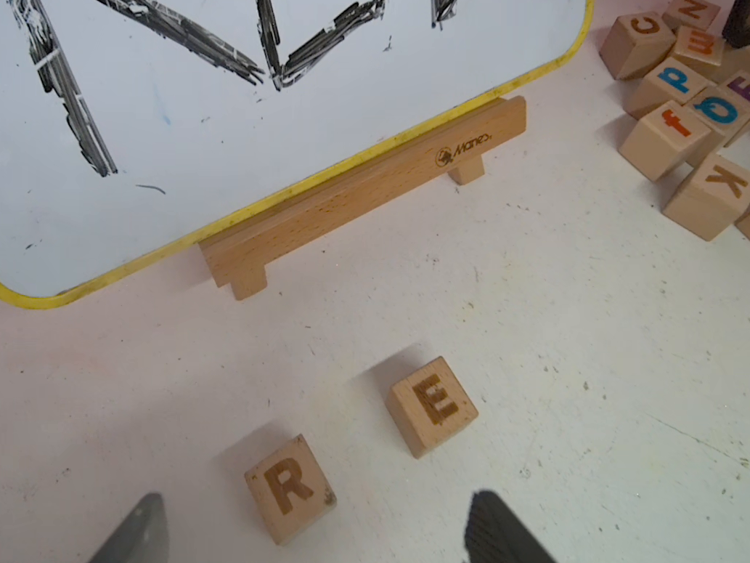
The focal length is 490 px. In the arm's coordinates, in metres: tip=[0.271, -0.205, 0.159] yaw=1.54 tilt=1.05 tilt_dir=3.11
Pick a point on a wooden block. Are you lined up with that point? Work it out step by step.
Wooden block: at (288, 484)
Going straight down, the gripper lands at: (318, 560)
Error right in the picture ≈ -0.012 m
Error up in the picture ≈ 0.025 m
Picture right, in the arm's axes = (cos(yaw), sin(yaw)) = (cos(1.54), sin(1.54)) = (0.031, 1.000)
Picture up, in the arm's axes = (-sin(yaw), cos(yaw)) = (-1.000, 0.031)
Move = error right × picture right + error up × picture up = -0.012 × (0.031, 1.000) + 0.025 × (-1.000, 0.031) = (-0.025, -0.011) m
New position = tip + move = (0.271, -0.205) + (-0.025, -0.011) = (0.246, -0.216) m
Distance to move = √((-0.025)² + (-0.011)²) = 0.027 m
Lined up (within 0.02 m)? 0.027 ≥ 0.02, so no
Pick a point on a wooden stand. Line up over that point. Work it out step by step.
Wooden stand: at (448, 151)
Going straight down, the gripper lands at: (318, 560)
Error right in the picture ≈ 0.070 m
Error up in the picture ≈ 0.169 m
Picture right, in the arm's axes = (cos(yaw), sin(yaw)) = (cos(1.54), sin(1.54)) = (0.031, 1.000)
Picture up, in the arm's axes = (-sin(yaw), cos(yaw)) = (-1.000, 0.031)
Move = error right × picture right + error up × picture up = 0.070 × (0.031, 1.000) + 0.169 × (-1.000, 0.031) = (-0.167, 0.075) m
New position = tip + move = (0.271, -0.205) + (-0.167, 0.075) = (0.104, -0.130) m
Distance to move = √((-0.167)² + 0.075²) = 0.183 m
Lined up before moving (within 0.02 m)? 0.183 ≥ 0.02, so no
